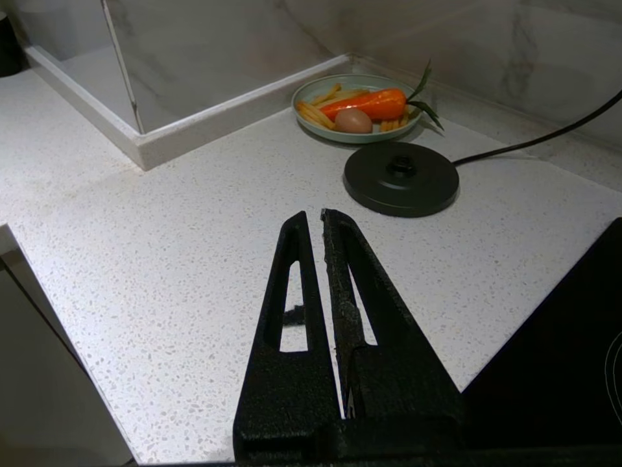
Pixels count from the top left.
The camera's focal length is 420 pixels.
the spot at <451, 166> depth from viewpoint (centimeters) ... 53
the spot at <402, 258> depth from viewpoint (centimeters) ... 44
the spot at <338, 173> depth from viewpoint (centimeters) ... 56
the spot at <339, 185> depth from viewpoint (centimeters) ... 54
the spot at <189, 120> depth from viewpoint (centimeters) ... 58
